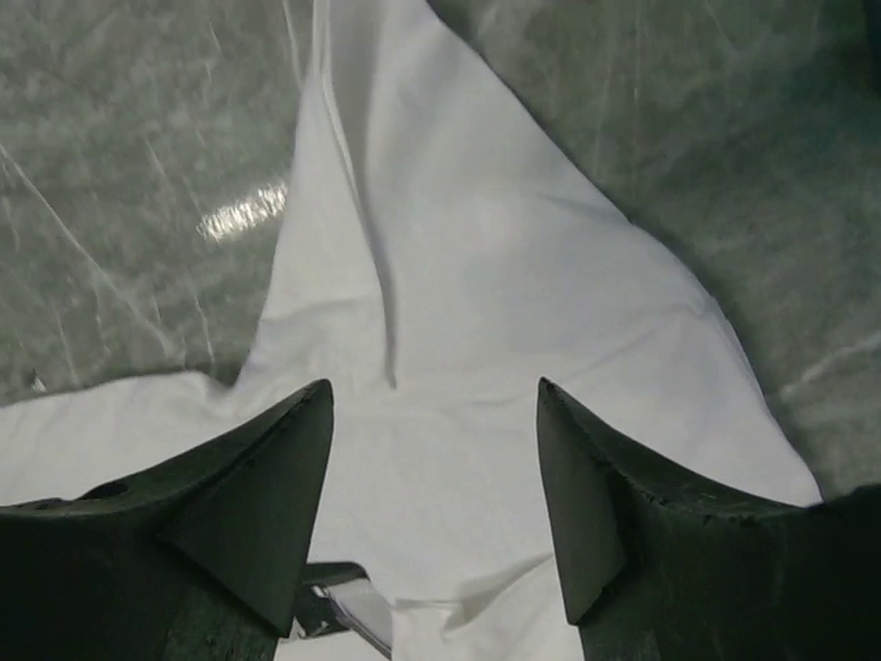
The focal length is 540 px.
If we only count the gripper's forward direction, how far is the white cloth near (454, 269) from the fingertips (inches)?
The white cloth is 3.2 inches ahead.

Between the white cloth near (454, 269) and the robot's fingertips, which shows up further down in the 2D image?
In the 2D image, the robot's fingertips appear further down.

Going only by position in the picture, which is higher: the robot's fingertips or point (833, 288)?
Point (833, 288) is higher in the picture.

